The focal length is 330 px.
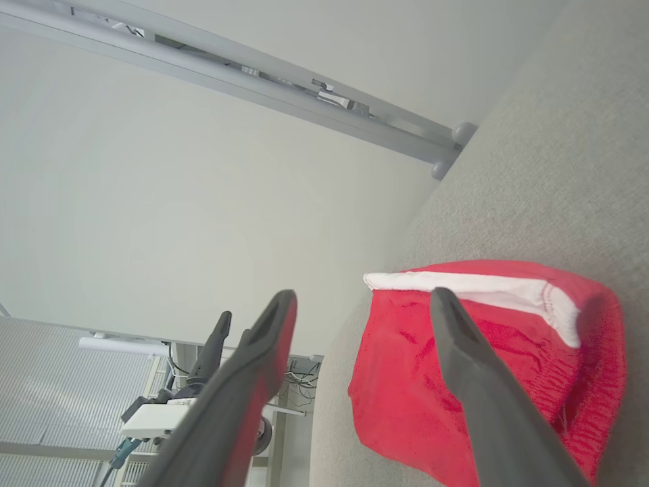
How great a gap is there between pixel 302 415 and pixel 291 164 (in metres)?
1.523

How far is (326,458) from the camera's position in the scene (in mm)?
518

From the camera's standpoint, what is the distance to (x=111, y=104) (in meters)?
0.570

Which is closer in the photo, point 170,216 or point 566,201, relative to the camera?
point 566,201

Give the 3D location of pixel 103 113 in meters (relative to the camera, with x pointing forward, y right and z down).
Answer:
(0.583, -0.374, -0.219)

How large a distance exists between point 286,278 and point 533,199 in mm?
699

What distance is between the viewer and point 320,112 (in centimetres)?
54.4

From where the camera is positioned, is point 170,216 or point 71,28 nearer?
point 71,28

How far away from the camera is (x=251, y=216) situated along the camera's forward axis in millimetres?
727

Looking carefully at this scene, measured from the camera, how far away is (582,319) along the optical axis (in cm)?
14.2

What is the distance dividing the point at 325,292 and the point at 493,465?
85.7 centimetres

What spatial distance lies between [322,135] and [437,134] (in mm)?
201

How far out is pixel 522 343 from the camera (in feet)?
0.562

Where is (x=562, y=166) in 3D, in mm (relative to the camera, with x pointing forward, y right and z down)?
(220, 171, -56)

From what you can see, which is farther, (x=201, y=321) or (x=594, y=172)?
(x=201, y=321)

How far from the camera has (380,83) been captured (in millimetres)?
503

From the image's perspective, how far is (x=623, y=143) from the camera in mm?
175

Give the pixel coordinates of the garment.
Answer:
(510, 351)
